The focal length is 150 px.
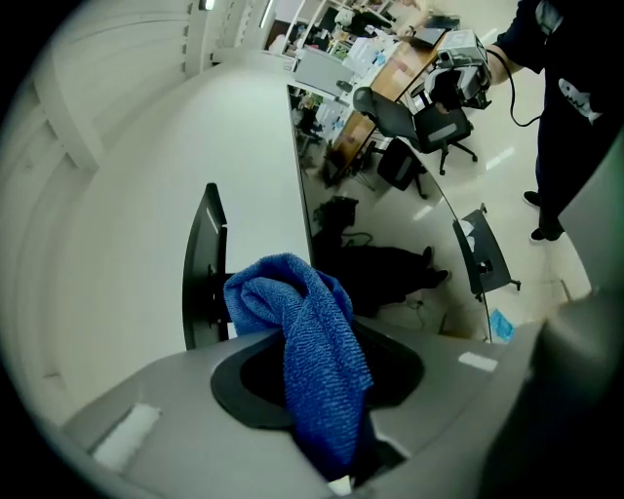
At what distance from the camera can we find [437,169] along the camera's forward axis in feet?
4.147

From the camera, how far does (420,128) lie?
37.54 inches

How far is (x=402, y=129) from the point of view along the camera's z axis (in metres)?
0.909
